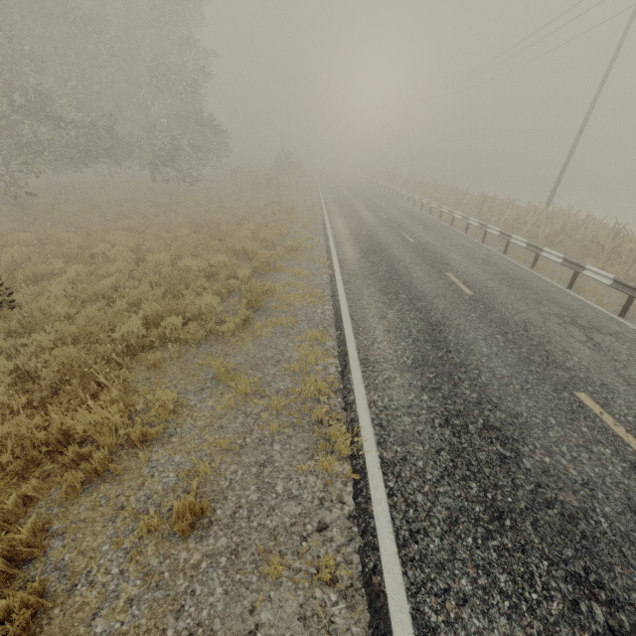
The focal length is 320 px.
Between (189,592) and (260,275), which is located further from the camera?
(260,275)

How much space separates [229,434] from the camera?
4414 mm

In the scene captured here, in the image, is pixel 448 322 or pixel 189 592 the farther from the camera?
pixel 448 322

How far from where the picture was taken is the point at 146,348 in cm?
629

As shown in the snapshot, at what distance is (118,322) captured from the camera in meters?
6.29

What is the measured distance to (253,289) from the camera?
7.61 metres

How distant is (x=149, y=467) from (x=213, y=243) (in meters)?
9.31

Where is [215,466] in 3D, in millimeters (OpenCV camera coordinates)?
(-1282, 1852, 3965)

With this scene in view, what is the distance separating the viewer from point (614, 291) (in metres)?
10.7

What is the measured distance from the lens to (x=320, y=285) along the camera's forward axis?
9.52 metres

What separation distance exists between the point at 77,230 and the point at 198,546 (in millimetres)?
14070

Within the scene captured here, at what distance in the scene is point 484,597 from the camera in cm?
276

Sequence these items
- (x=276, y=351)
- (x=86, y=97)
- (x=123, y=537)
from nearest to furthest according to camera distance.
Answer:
1. (x=123, y=537)
2. (x=276, y=351)
3. (x=86, y=97)

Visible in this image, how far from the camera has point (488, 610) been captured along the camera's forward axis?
268 centimetres

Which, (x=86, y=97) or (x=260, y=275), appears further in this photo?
(x=86, y=97)

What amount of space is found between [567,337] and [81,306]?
11.0m

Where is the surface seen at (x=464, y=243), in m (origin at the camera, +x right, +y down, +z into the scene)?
(6.74, -3.41, 14.63)

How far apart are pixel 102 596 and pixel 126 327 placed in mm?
4399

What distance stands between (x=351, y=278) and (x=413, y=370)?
4647 mm

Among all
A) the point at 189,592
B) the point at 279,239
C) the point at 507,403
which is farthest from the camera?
the point at 279,239

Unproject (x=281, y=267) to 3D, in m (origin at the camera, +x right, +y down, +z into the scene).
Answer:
(-1.21, -1.67, 10.60)

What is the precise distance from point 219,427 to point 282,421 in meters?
0.90
